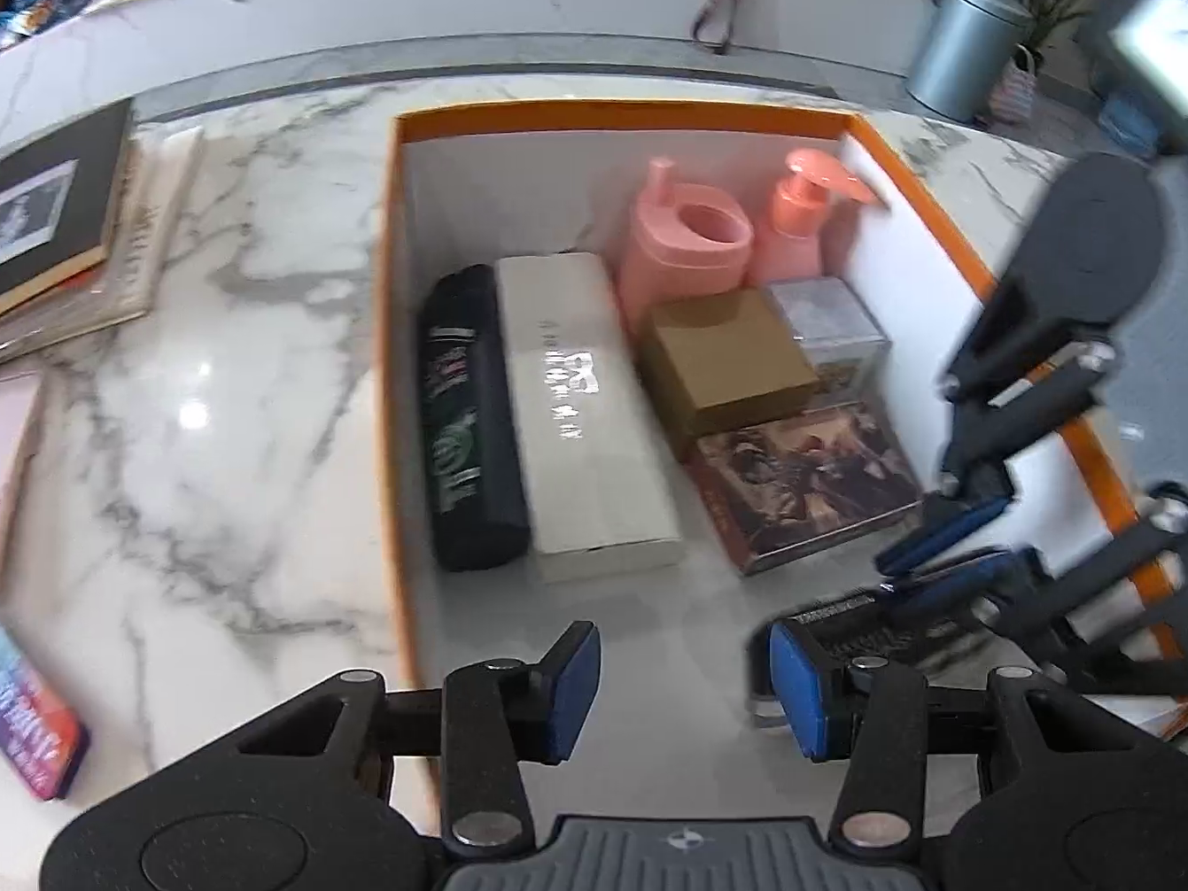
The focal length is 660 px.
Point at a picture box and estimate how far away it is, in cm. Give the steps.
Position in the image: (806, 486)
Opposite edges: (780, 420), (827, 547)
Apparent size = sqrt((827 - 780)^2 + (547 - 420)^2) = 135 px
Actual size: about 5.7 cm
Distance = focal length * actual size / apparent size = 660 * 5.7 / 135 = 27.9 cm
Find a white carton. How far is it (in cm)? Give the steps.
Position in the image: (585, 411)
Opposite edges: (513, 421), (644, 402)
Apparent size = sqrt((644 - 513)^2 + (421 - 402)^2) = 132 px
Actual size: about 5.3 cm
Distance = focal length * actual size / apparent size = 660 * 5.3 / 132 = 26.5 cm
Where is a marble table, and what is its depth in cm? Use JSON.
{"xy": [239, 384], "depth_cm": 26.8}
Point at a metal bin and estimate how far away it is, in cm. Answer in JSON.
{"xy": [966, 48], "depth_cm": 134.4}
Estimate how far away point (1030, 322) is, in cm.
13.4
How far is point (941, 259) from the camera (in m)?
0.245
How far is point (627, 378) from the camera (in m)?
0.270
